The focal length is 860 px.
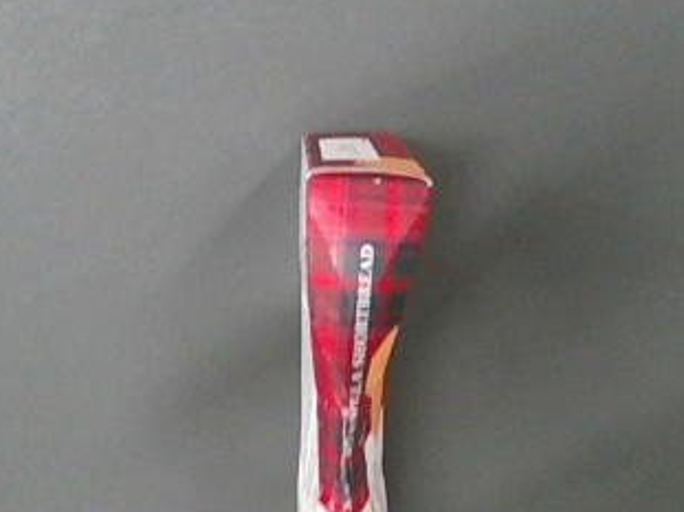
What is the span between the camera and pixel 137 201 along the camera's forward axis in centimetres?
37.0

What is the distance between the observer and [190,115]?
36.3 centimetres

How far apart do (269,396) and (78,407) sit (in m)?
0.090

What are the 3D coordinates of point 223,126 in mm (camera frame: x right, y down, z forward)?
(-51, -54, 366)

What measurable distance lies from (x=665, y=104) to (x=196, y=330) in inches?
9.03

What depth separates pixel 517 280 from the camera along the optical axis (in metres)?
0.396

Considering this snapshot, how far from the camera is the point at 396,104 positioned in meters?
0.371

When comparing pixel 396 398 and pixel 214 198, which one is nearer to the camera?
pixel 214 198

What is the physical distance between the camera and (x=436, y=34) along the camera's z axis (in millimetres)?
366

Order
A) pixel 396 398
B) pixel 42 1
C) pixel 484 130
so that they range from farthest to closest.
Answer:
1. pixel 396 398
2. pixel 484 130
3. pixel 42 1

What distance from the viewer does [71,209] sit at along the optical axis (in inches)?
14.49

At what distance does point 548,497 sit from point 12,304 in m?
0.277

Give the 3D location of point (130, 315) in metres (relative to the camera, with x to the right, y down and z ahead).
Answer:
(-0.096, 0.027, 0.382)

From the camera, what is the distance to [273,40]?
0.360m

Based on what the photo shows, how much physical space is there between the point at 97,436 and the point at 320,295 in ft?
0.571

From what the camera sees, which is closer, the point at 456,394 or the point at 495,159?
the point at 495,159

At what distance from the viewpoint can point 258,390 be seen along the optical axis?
0.397m

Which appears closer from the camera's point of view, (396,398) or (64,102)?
(64,102)

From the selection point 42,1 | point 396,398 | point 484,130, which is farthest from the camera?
point 396,398

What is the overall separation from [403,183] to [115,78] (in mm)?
147

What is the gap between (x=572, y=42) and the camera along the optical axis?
372mm

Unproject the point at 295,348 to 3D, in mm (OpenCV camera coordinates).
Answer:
(-22, 43, 394)

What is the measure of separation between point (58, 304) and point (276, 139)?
122 mm
